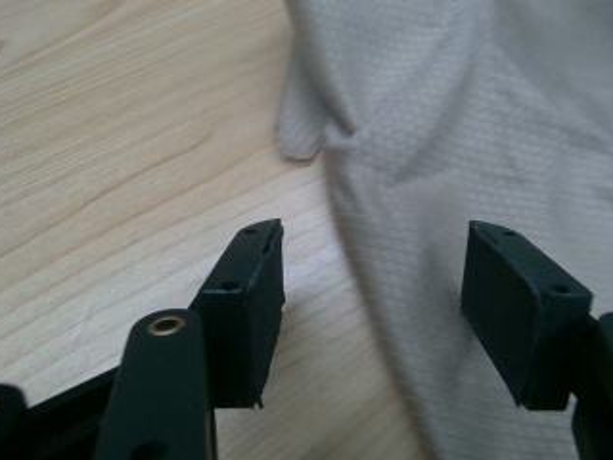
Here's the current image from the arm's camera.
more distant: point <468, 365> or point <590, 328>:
point <468, 365>
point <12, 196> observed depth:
136 mm
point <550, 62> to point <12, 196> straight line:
194 mm
